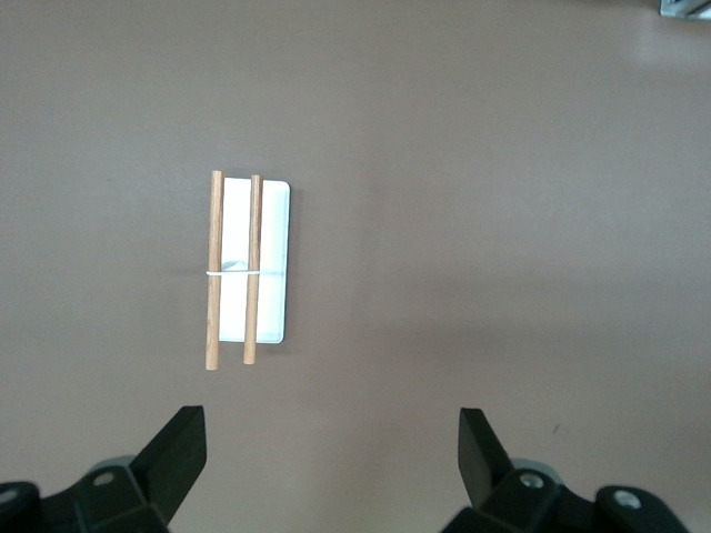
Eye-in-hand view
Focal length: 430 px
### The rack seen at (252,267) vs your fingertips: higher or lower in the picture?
higher

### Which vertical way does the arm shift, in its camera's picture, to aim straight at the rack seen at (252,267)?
up

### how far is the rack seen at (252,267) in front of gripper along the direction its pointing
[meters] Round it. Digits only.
0.39

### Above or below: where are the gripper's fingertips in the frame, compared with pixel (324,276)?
below

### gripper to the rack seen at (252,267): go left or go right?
left

